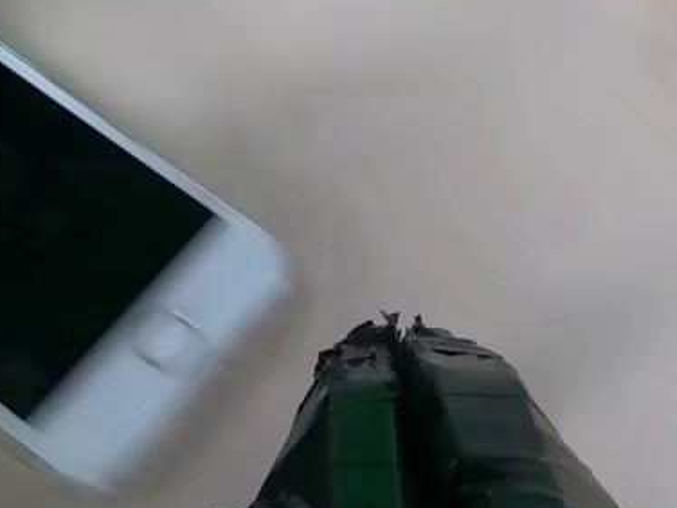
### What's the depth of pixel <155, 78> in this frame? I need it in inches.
About 6.2 inches

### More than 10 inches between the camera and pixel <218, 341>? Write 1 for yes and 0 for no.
0

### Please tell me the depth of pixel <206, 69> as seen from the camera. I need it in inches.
About 6.4 inches

